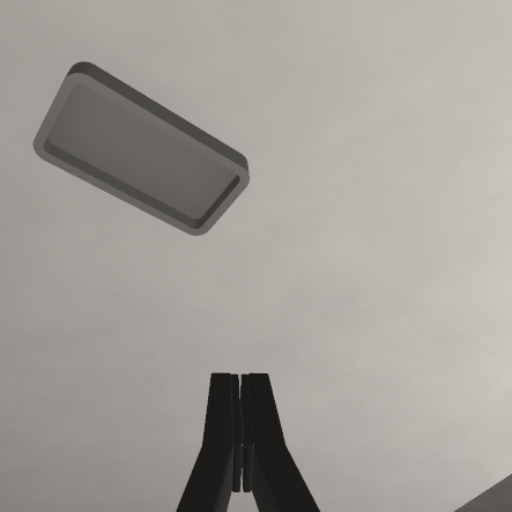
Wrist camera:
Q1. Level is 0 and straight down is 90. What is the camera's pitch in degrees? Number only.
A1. 48

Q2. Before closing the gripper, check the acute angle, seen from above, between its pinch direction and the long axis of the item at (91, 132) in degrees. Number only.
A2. 34

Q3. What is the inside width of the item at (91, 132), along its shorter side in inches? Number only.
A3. 1.5

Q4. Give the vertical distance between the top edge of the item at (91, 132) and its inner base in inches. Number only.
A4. 0.3

